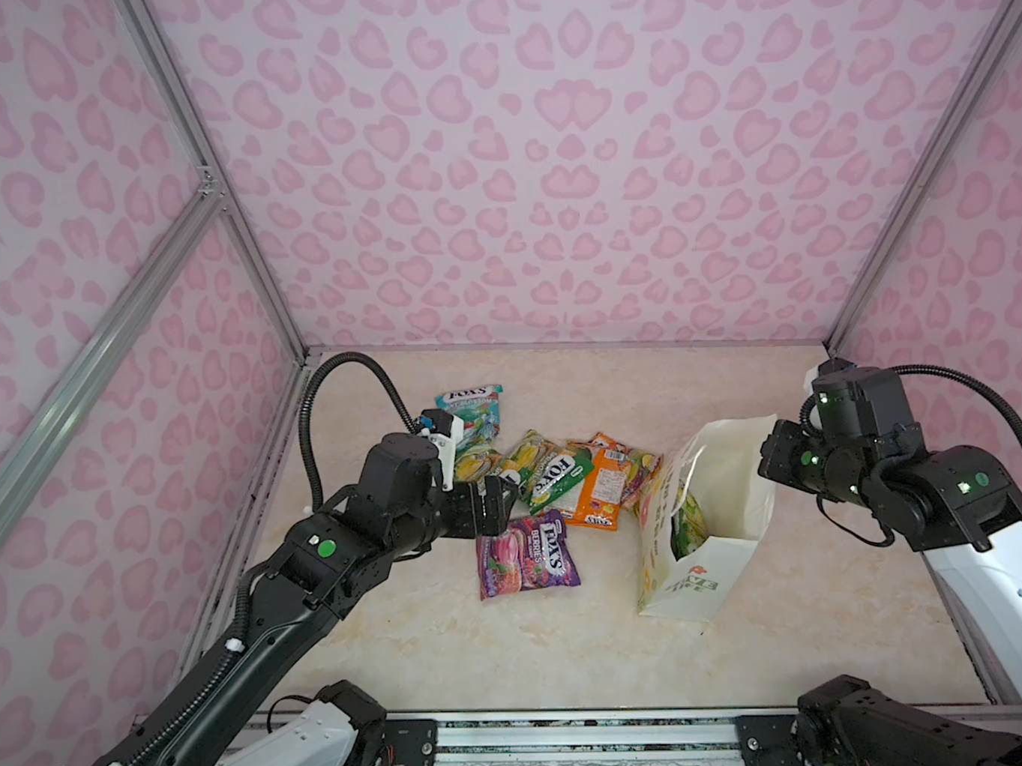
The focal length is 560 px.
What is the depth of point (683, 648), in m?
0.835
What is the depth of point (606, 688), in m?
0.804
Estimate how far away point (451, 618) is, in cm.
86.2
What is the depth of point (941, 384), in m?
0.963
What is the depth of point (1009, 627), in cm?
40.9
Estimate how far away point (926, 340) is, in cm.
101.1
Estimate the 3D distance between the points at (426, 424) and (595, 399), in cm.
57.0
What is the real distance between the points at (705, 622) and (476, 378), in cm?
63.5
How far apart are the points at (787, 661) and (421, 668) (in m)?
0.542
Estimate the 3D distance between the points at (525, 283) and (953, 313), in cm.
75.7
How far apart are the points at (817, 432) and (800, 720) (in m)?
0.359
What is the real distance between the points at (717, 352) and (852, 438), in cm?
75.1
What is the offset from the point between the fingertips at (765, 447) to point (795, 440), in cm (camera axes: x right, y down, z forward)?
-0.9, -1.7, -10.1
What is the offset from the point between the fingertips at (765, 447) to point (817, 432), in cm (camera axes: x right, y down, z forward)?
1.5, -2.4, -9.9
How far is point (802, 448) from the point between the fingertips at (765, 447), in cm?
11.6
